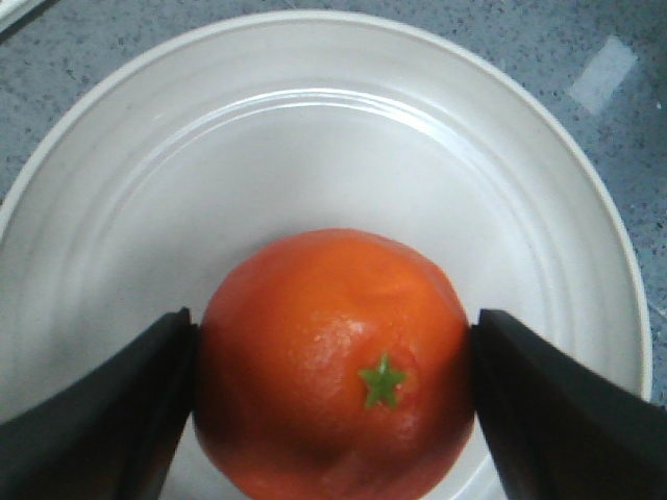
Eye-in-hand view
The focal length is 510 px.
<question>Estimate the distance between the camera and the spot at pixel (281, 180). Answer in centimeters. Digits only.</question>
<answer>18.3</answer>
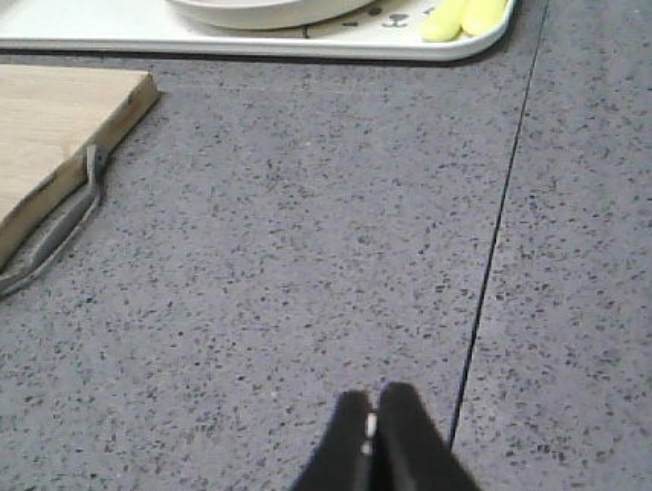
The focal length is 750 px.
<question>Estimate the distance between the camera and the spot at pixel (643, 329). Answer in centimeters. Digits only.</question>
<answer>26.8</answer>
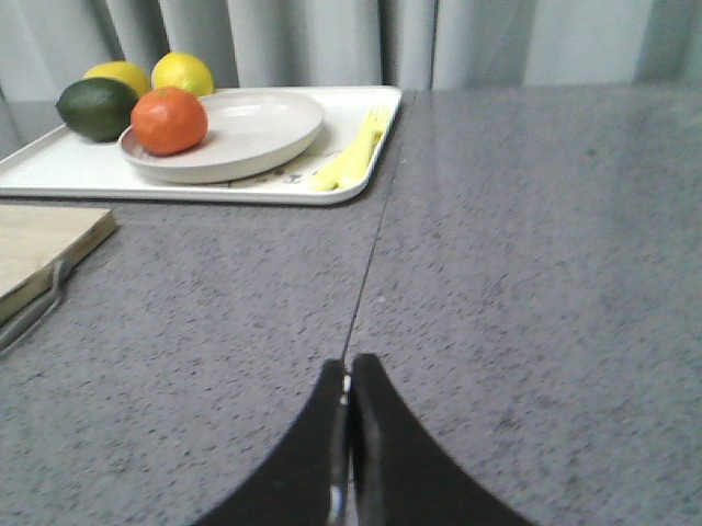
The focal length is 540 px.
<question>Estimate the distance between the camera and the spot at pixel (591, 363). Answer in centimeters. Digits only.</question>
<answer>27.8</answer>
